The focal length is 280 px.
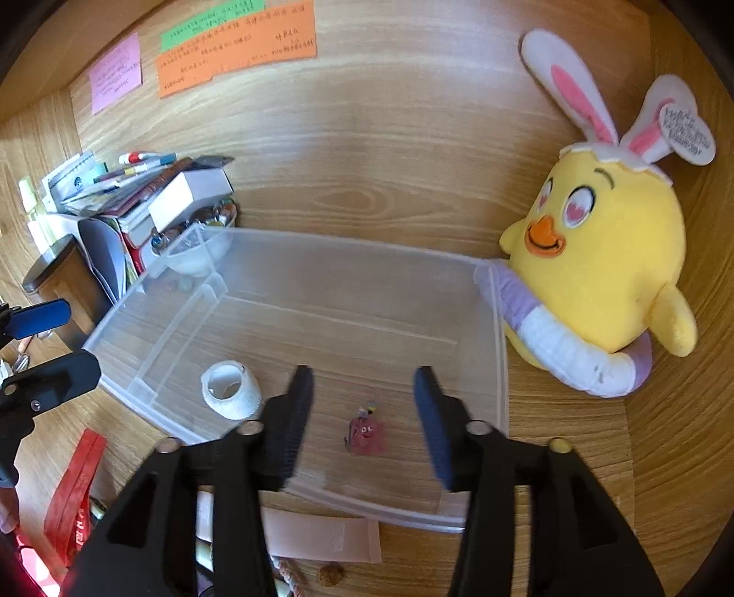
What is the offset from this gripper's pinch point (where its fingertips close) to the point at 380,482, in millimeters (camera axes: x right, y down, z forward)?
(10, 72, 20)

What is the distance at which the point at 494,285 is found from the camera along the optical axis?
0.163m

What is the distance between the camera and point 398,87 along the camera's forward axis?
0.188m

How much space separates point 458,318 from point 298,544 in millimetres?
195

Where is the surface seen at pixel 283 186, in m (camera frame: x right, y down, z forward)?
(-0.084, -0.128, 0.278)

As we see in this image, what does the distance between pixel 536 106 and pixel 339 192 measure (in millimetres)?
212

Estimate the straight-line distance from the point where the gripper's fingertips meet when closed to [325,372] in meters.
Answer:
0.083

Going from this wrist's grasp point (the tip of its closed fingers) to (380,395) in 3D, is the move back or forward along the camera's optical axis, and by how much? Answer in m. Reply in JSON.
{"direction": "forward", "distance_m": 0.063}

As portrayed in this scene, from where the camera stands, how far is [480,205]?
248mm

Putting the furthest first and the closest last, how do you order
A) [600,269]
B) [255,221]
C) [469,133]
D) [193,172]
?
[255,221] → [193,172] → [469,133] → [600,269]

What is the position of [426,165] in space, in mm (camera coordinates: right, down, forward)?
(60, -129, 235)

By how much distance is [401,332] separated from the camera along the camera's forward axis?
230 millimetres

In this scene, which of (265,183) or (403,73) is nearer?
(403,73)

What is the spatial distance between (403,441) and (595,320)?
0.140 metres

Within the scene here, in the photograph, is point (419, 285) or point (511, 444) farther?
point (419, 285)

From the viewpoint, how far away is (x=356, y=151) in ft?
0.787

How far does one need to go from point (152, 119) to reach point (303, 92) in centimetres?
22.0

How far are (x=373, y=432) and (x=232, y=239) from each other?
0.188 meters

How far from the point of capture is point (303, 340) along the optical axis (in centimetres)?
22.7

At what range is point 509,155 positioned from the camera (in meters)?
0.205

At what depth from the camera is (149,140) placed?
0.250 meters

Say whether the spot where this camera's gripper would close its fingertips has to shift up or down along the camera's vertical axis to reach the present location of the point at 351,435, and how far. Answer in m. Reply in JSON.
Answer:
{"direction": "down", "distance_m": 0.047}

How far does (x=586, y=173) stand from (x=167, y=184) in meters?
0.356

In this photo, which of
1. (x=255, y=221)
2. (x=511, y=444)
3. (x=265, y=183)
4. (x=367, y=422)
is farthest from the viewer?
(x=255, y=221)

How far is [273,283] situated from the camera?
246 mm

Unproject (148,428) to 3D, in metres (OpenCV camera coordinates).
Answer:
(-0.172, 0.100, 0.164)

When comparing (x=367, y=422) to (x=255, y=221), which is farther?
(x=255, y=221)
